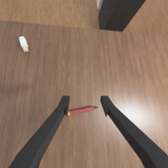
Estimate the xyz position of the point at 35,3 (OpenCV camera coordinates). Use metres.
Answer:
(-0.752, -1.256, 1.211)

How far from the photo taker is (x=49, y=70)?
0.24 meters

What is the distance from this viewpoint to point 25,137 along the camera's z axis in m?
0.19

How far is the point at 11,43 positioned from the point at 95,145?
1.256 feet

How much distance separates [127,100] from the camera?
25.9 centimetres

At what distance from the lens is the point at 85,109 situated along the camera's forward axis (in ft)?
0.72

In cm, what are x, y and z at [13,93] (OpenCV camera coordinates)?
(-18.9, 2.5, 20.6)

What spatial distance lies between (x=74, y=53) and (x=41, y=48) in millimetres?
105

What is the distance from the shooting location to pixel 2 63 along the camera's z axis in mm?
217

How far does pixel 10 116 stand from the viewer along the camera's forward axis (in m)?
0.19

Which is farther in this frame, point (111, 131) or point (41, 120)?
point (111, 131)

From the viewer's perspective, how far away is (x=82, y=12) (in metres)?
1.32

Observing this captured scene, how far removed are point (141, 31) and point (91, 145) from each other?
1.91 metres

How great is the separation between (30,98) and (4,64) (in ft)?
0.40

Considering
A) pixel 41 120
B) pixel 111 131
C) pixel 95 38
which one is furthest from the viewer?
pixel 95 38

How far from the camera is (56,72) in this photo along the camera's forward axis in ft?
0.78

